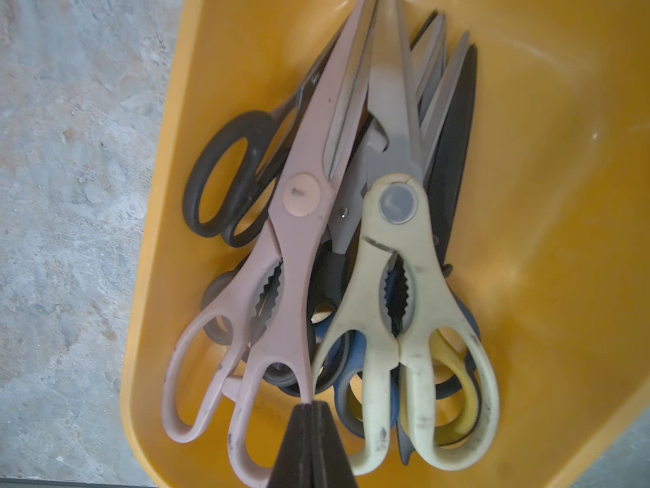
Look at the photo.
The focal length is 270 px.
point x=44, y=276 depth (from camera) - 18.8 cm
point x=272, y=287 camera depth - 11.5 cm
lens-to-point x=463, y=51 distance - 11.7 cm
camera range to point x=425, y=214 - 9.8 cm
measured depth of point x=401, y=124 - 10.6 cm
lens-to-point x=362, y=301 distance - 10.3 cm
